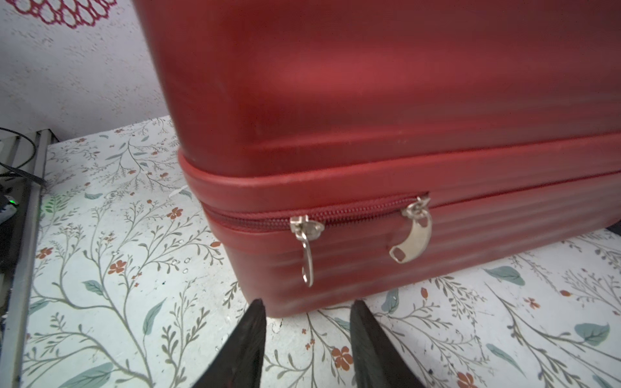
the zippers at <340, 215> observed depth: 95mm.
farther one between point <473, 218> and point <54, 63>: Point <54, 63>.
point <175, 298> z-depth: 203mm.
